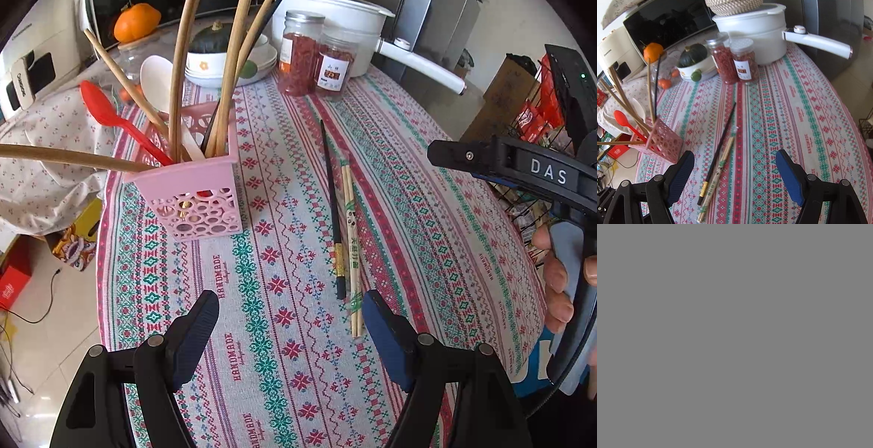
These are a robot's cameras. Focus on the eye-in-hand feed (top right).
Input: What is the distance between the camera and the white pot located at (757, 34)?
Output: 284mm
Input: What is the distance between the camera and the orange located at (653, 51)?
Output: 330mm
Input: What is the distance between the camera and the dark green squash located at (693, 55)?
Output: 357mm
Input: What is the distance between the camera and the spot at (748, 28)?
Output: 270mm
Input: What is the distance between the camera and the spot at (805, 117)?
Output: 246mm
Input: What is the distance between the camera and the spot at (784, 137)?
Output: 236mm
